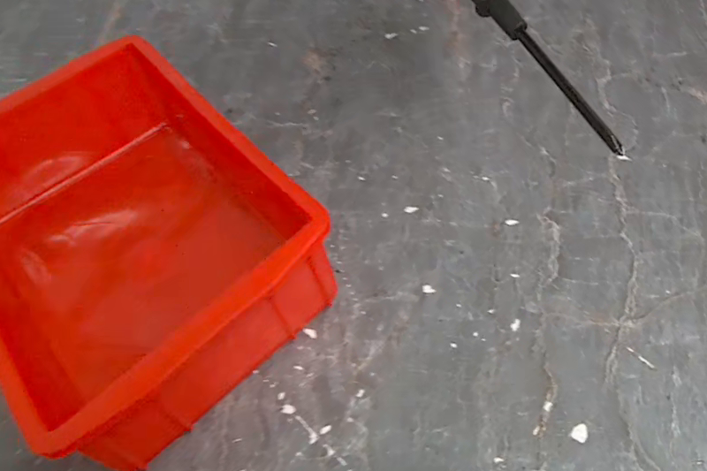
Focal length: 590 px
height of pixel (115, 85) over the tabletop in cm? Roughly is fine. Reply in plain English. Its height is 5 cm.
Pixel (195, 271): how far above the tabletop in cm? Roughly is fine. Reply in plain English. It's 0 cm up.
